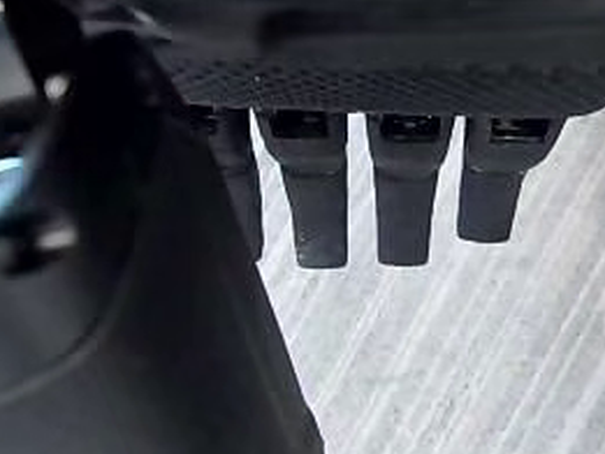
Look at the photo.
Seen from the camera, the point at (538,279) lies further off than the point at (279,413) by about 55.2 centimetres.
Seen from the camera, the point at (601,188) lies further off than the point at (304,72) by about 53.8 centimetres.
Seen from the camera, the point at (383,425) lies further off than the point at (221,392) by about 61.6 centimetres.
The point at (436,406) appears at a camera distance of 66.4 centimetres.
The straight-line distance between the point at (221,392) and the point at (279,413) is 1.3 centimetres.
